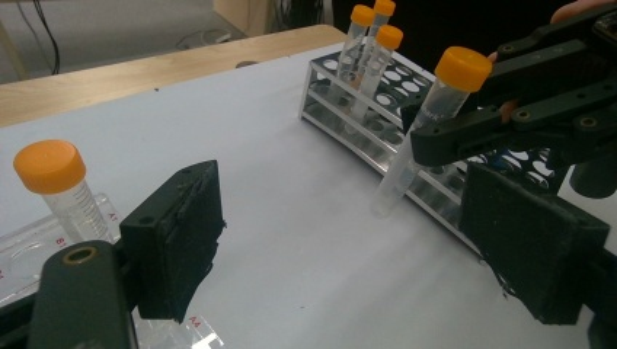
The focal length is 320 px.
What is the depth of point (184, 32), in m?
1.913
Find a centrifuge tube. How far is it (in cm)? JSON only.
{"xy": [463, 69], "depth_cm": 12.9}
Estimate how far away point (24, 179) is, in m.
0.118
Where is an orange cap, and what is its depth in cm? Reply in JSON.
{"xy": [48, 163], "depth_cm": 12.0}
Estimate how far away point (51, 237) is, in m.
0.150
